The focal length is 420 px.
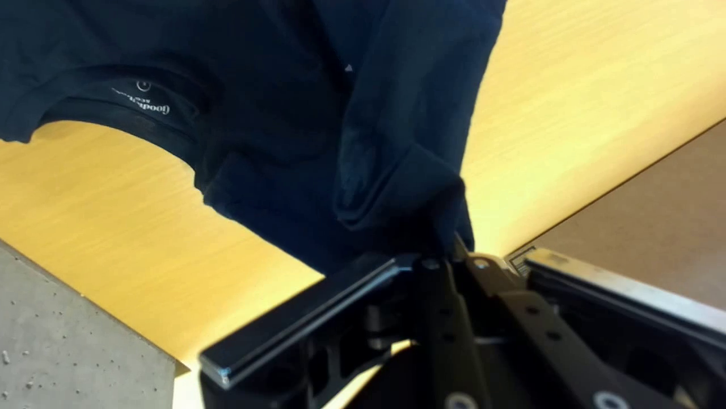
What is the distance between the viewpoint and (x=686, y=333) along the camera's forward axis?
9.8 cm

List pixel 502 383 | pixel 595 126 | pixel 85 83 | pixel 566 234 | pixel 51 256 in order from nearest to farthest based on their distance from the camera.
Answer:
pixel 502 383 < pixel 85 83 < pixel 51 256 < pixel 595 126 < pixel 566 234

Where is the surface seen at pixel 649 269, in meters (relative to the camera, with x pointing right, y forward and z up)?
(0.309, 0.449, -0.069)

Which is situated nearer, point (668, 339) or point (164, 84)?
point (668, 339)

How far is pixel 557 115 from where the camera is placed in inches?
16.48

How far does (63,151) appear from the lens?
1.035 ft

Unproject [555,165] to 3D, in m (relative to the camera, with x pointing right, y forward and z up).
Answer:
(0.214, 0.463, 0.045)

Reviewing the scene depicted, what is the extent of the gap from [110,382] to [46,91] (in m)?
0.28

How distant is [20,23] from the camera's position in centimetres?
24.9

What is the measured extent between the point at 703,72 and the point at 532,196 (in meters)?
0.21

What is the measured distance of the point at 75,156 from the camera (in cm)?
32.0

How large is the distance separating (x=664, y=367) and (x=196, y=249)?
38.2cm

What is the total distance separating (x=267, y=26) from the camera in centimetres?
26.2

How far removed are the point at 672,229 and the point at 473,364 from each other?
497mm

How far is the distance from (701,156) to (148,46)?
571 mm

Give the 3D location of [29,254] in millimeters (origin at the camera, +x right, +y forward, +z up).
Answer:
(-289, 362, -43)

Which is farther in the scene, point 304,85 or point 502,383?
point 304,85

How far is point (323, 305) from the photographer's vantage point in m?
0.11

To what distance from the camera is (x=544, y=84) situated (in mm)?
390

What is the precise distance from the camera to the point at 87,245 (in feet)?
1.22

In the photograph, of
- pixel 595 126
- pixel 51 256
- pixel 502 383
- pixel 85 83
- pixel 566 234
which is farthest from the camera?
pixel 566 234

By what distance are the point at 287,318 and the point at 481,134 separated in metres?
0.35

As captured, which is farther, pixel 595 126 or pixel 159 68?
pixel 595 126
